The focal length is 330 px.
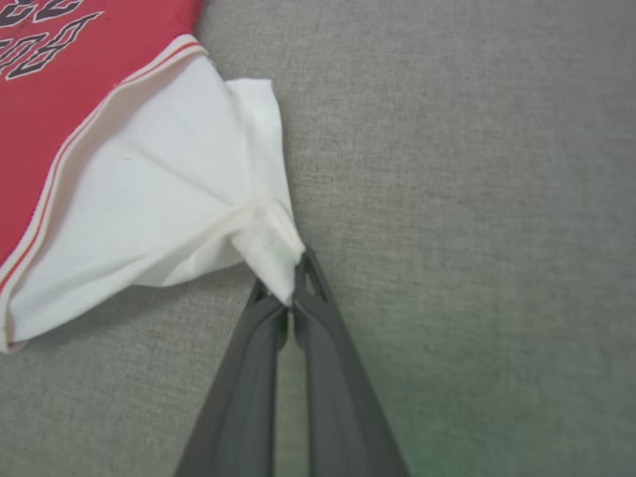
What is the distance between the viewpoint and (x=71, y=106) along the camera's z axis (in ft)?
0.517

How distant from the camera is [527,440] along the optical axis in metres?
0.102

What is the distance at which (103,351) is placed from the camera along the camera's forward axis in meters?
0.125

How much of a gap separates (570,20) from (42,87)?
0.950 ft

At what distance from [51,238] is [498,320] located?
7.09 inches

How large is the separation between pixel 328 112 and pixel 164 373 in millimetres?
129

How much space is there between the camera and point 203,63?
15.8 centimetres

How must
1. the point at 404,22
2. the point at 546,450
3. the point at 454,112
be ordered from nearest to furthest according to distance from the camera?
the point at 546,450, the point at 454,112, the point at 404,22

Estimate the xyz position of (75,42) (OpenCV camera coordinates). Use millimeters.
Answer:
(-150, -123, 181)

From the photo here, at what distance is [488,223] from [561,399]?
61mm

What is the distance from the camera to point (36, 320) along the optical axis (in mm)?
118

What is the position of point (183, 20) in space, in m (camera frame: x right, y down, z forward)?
(-0.078, -0.127, 0.176)

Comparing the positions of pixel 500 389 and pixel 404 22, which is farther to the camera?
pixel 404 22

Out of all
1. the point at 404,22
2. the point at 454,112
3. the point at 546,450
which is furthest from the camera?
the point at 404,22

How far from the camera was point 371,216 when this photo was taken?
0.126 meters

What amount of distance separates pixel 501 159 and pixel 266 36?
0.427 ft

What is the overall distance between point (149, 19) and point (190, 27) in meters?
0.031

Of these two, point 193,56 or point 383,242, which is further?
point 193,56

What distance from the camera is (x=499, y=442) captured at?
0.334 ft

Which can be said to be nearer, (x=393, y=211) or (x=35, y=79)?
(x=393, y=211)

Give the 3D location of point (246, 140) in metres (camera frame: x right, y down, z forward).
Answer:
(-0.032, -0.043, 0.139)

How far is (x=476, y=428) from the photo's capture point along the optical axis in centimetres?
10.1

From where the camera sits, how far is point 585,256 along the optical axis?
0.119 m
